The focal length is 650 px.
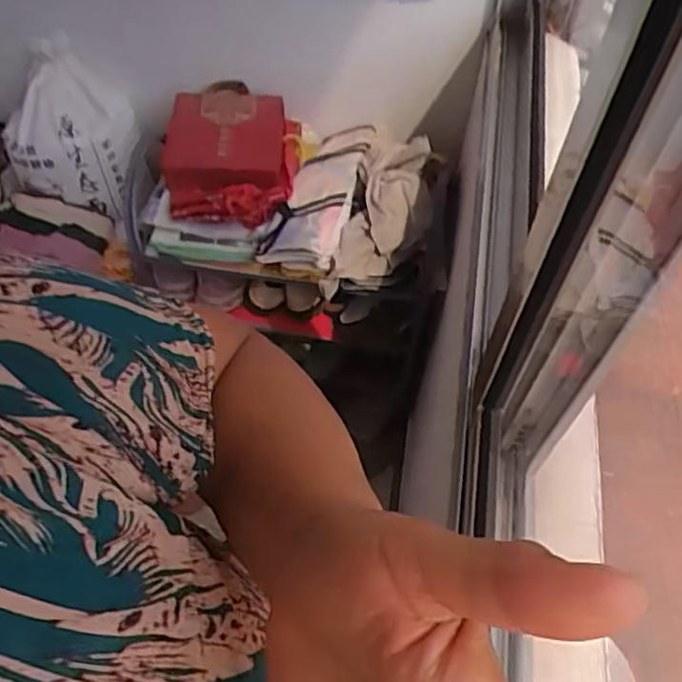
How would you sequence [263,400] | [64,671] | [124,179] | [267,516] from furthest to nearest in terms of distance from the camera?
[124,179] > [263,400] > [267,516] > [64,671]

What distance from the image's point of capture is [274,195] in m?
1.023

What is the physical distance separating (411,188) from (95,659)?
83.1cm

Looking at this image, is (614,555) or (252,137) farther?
(614,555)

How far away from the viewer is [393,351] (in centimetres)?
108.4

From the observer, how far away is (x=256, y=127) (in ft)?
3.504

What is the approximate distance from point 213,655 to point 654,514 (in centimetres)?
157.0

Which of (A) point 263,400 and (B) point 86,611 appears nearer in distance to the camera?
(B) point 86,611

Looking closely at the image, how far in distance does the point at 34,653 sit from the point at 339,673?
0.096 m

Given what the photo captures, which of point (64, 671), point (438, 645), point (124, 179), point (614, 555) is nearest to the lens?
point (438, 645)

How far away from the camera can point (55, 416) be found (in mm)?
224

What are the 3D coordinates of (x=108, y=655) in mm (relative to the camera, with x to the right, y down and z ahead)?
(-79, 107, 219)

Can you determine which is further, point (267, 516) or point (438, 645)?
point (267, 516)

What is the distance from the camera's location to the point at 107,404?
0.814ft

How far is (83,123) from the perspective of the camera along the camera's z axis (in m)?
1.111

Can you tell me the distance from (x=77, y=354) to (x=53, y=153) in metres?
1.017

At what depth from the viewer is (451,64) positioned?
116.5cm

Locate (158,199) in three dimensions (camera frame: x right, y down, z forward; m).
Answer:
(-0.304, -0.236, 1.080)

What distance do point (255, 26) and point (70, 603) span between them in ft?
3.790

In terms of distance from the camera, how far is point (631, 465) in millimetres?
1611

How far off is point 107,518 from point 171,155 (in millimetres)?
945

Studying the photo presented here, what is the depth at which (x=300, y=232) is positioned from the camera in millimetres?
966

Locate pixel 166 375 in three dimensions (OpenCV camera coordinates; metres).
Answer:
(-0.076, 0.015, 0.281)
